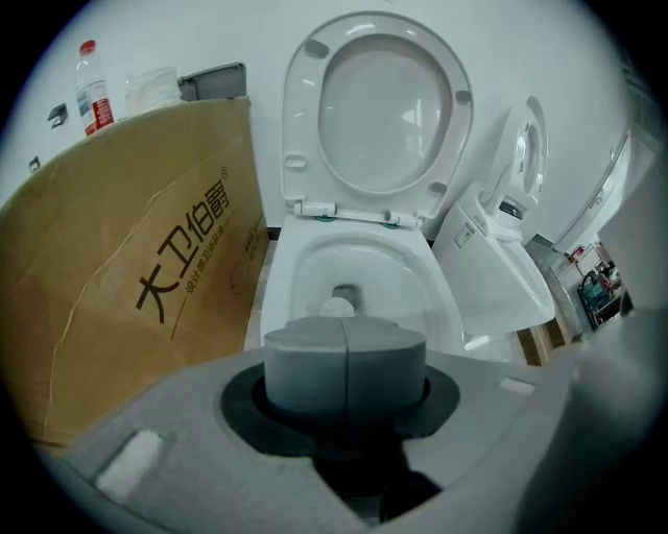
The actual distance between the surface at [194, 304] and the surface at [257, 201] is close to 47 centimetres.
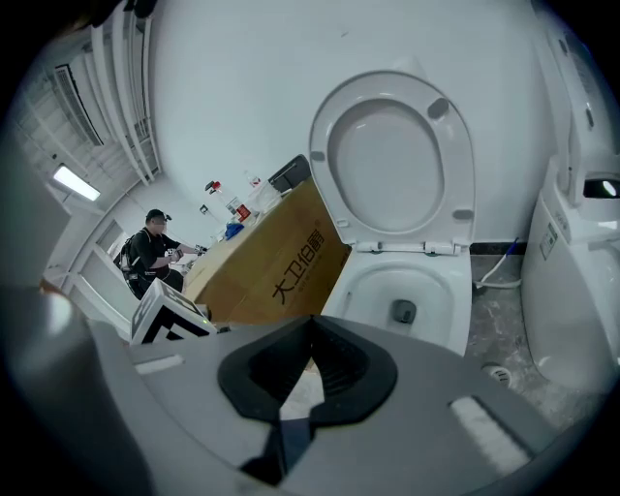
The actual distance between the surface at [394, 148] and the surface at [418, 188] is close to 9 centimetres.
